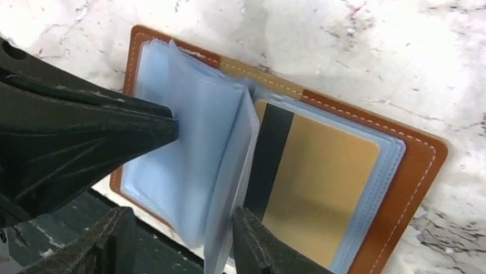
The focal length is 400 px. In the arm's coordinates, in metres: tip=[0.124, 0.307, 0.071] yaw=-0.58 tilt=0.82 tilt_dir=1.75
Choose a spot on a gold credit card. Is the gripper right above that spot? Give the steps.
Gold credit card: pixel (317, 191)
Where the gripper would land: (250, 178)
Offset right in the picture ~ 0.031 m
Offset up in the picture ~ -0.001 m
Picture right, in the arm's axes = (cos(yaw), sin(yaw)) = (cos(-0.58), sin(-0.58)) = (0.836, -0.548)
Picture up, in the arm's axes = (-sin(yaw), cos(yaw)) = (0.548, 0.836)
Move = offset right * picture right + offset up * picture up = 0.031 * (0.836, -0.548) + (-0.001) * (0.548, 0.836) = (0.025, -0.018) m
New position = tip + move = (0.124, 0.307) + (0.025, -0.018) = (0.149, 0.289) m
Distance to move = sqrt(0.025**2 + (-0.018)**2) = 0.031 m
Lined up (within 0.02 m)? 0.031 >= 0.02, so no
